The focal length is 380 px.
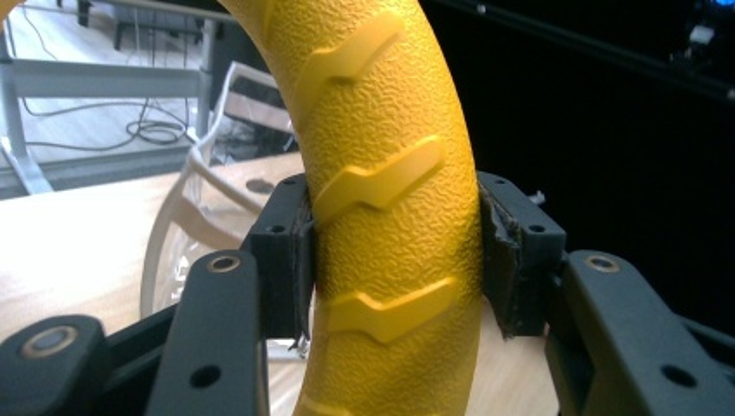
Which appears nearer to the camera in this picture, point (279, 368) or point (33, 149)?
point (279, 368)

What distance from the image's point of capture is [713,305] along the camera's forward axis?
3.556ft

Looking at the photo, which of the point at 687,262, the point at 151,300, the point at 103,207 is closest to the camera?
the point at 151,300

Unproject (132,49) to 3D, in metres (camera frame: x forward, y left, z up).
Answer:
(2.999, 1.889, 1.279)

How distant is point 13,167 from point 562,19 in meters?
2.011

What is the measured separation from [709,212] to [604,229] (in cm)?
26.1

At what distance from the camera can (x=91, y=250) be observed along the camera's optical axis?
412 millimetres

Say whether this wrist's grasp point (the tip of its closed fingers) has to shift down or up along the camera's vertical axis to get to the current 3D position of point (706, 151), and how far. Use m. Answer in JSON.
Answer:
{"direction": "up", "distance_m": 0.151}

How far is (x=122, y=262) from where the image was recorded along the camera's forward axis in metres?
0.411

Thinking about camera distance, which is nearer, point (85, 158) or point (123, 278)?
point (123, 278)

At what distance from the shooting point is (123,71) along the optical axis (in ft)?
5.363

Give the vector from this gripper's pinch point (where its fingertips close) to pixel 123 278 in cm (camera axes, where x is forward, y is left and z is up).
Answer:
(28.6, 26.2, -7.8)

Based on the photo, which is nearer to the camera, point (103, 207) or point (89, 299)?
point (89, 299)

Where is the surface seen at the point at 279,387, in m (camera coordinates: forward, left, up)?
(0.348, 0.081, -0.166)

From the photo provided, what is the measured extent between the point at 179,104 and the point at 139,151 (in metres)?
0.561

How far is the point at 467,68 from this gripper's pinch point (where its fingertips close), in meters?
1.386

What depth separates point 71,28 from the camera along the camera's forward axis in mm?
2999

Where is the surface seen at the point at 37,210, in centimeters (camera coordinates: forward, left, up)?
(43.8, 38.8, -0.3)

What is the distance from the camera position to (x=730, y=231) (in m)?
1.034

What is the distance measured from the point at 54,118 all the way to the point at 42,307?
6.625ft

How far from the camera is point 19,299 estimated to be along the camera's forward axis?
0.341 metres

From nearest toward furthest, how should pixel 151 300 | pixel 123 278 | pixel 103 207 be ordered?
pixel 151 300, pixel 123 278, pixel 103 207

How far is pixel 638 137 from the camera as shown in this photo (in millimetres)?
1105

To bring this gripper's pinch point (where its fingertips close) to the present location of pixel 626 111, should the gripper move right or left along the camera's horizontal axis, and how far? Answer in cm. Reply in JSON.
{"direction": "right", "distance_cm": 76.4}

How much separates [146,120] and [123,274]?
2070mm

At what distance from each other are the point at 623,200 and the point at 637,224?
0.085 meters

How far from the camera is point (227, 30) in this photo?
6.360ft
